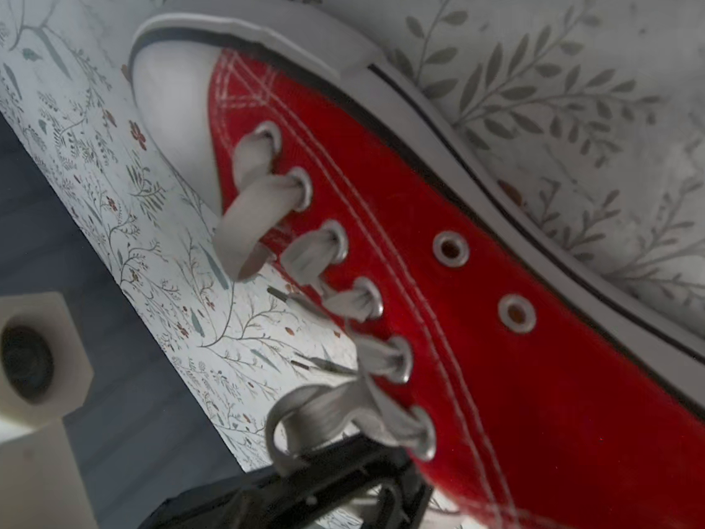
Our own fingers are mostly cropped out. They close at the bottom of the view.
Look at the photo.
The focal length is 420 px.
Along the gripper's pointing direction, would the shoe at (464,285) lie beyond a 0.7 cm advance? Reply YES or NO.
YES
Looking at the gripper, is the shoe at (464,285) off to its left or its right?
right
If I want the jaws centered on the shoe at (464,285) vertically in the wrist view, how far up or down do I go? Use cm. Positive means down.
-4.5
